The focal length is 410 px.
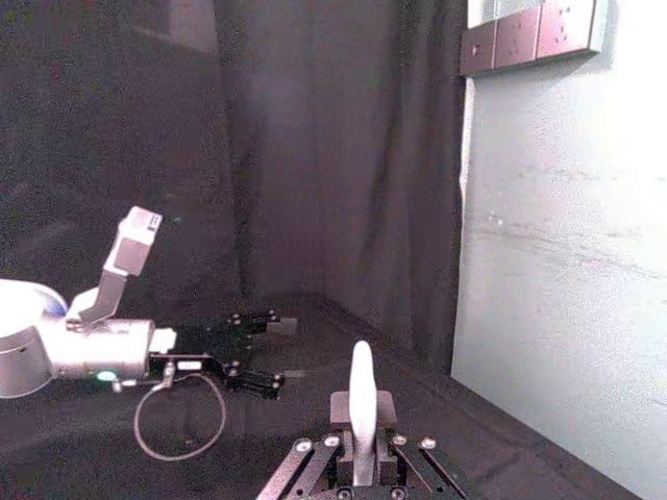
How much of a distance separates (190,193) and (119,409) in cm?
43.1

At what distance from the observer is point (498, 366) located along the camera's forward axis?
2.897ft

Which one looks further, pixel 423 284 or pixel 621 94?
pixel 423 284

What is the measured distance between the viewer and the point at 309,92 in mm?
827

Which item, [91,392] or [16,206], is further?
[16,206]

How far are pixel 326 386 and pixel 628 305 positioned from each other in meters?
0.498

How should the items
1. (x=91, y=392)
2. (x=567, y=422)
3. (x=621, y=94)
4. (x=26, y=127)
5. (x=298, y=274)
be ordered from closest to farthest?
(x=91, y=392), (x=621, y=94), (x=26, y=127), (x=567, y=422), (x=298, y=274)

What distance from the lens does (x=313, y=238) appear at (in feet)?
3.023

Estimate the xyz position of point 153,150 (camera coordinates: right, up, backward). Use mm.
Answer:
(-335, 188, -764)

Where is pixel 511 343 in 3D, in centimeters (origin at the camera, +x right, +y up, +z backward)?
(37.0, -19.2, -84.8)

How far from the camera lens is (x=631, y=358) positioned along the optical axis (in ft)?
2.144

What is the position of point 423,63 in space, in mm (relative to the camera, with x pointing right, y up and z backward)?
(189, 393, -852)

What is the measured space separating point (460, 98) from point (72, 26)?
0.731m

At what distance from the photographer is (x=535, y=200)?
77.2 centimetres

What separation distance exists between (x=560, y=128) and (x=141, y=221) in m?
0.702

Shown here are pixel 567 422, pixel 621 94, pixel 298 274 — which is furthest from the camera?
pixel 298 274

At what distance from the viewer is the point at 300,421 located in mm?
494

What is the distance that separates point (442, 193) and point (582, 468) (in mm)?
596

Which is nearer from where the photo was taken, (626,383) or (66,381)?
(66,381)

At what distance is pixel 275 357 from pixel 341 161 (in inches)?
17.50

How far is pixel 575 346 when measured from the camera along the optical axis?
0.731m

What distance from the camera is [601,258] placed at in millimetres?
678

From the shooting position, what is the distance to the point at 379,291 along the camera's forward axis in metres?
0.969
